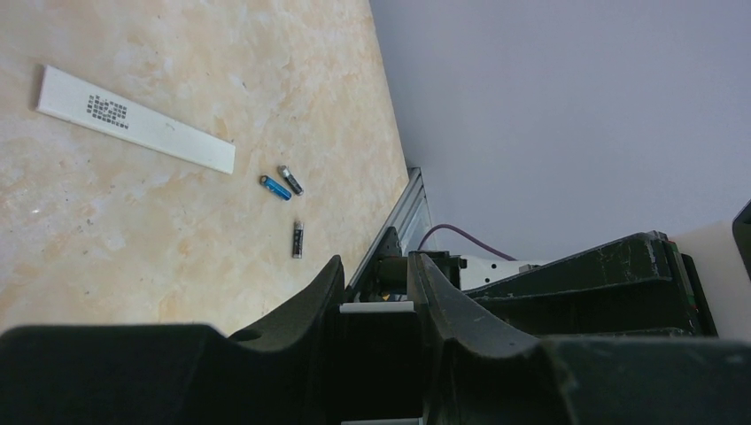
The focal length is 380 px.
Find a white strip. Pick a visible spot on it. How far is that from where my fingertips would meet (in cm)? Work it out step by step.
Where the fingertips would meet: at (381, 262), depth ≈ 14.9 cm
White strip: at (128, 121), depth ≈ 26.8 cm
Ahead = object depth - fingertip depth = 26.8 - 14.9 = 11.9 cm
Right of the fingertips ≈ -17.9 cm
Down from the fingertips ≈ -8.4 cm
Distance = √(ahead² + right² + down²) = √(11.9² + (-17.9)² + (-8.4)²) = 23.1 cm
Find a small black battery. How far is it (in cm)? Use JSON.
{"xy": [298, 223], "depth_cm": 45.0}
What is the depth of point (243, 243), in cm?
37.0
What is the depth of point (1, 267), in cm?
20.6
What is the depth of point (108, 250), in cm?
25.6
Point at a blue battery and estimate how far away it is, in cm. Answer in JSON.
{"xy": [269, 183], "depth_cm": 39.7}
